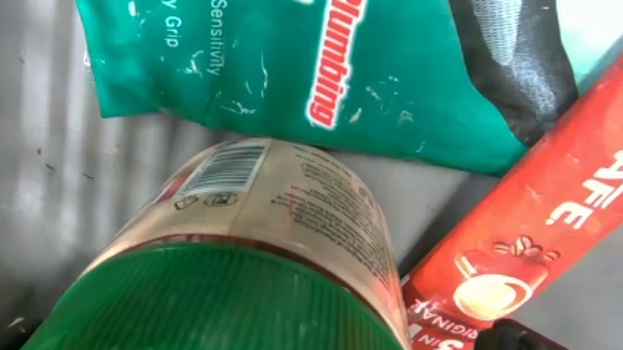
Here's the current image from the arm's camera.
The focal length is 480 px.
what's the real distance point (384, 327) to point (428, 19)
A: 0.059m B: 0.028m C: 0.019m D: 0.041m
A
distance from camera to point (412, 270)?
A: 0.135m B: 0.260m
A
If I drew a straight line from point (412, 270) to point (355, 104), how long would it be?
A: 0.054m B: 0.025m C: 0.113m D: 0.012m
A
What is the depth value of point (428, 19)?
A: 0.199m B: 0.095m
B
Would you say point (442, 251) or point (269, 213) is farther from the camera?
A: point (442, 251) B: point (269, 213)
A
Which is nearer in depth, point (384, 327) or point (355, 104)?
A: point (355, 104) B: point (384, 327)
B
Point (620, 14): less than 0.04m from camera?
A: Yes B: No
B
